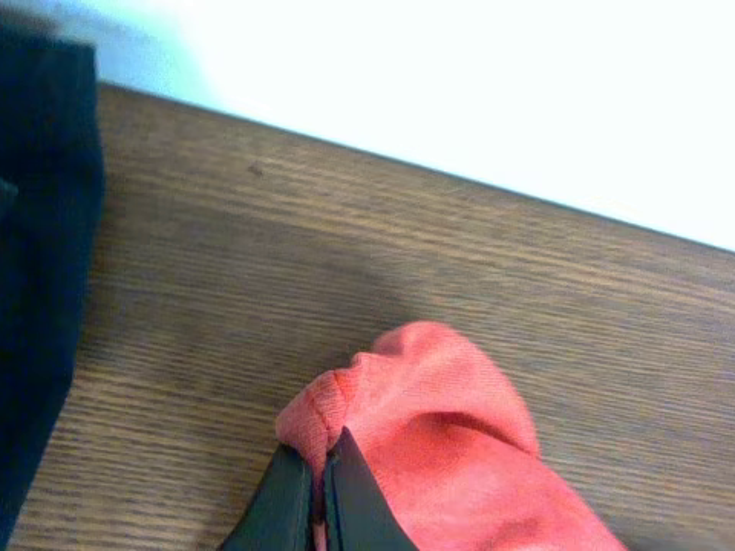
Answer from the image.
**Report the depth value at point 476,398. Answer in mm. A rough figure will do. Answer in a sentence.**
Seen from the camera, point 476,398 lies at a depth of 152 millimeters.

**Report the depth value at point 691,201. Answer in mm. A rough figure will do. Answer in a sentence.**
Seen from the camera, point 691,201 lies at a depth of 190 millimeters.

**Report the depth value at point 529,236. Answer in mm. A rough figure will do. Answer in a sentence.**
Seen from the camera, point 529,236 lies at a depth of 179 millimeters.

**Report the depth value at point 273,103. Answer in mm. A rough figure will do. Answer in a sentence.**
Seen from the camera, point 273,103 lies at a depth of 150 millimeters.

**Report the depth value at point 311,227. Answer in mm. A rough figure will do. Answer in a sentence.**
Seen from the camera, point 311,227 lies at a depth of 153 millimeters.

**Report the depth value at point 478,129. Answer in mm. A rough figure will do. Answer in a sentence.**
Seen from the camera, point 478,129 lies at a depth of 158 millimeters.

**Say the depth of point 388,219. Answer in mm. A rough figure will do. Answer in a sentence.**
Point 388,219 has a depth from the camera of 162 millimeters.

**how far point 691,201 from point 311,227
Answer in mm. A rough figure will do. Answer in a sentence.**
The estimated distance from point 311,227 to point 691,201 is 140 millimeters.

